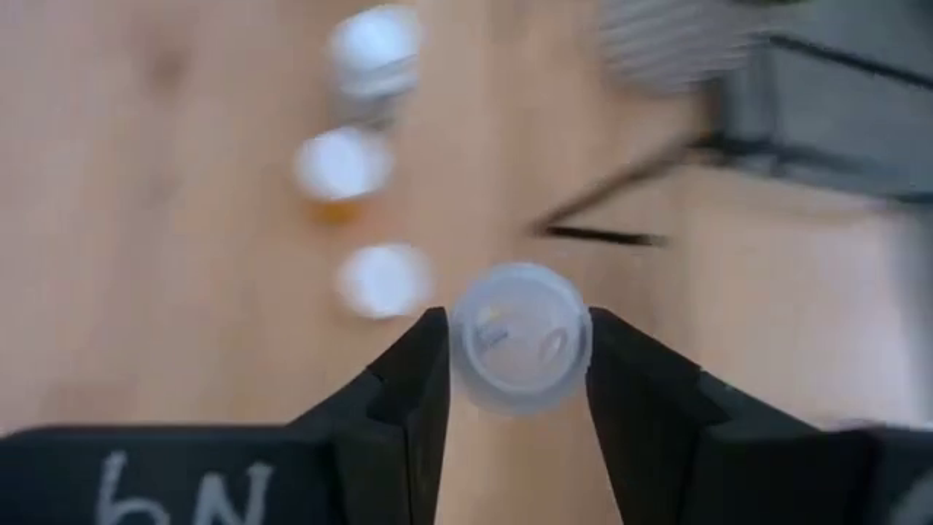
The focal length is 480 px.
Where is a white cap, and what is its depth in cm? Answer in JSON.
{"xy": [344, 158], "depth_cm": 28.0}
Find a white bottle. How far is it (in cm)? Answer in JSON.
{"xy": [376, 37], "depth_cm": 28.8}
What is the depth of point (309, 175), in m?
0.275
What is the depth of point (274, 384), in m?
0.297
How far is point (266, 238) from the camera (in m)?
0.317
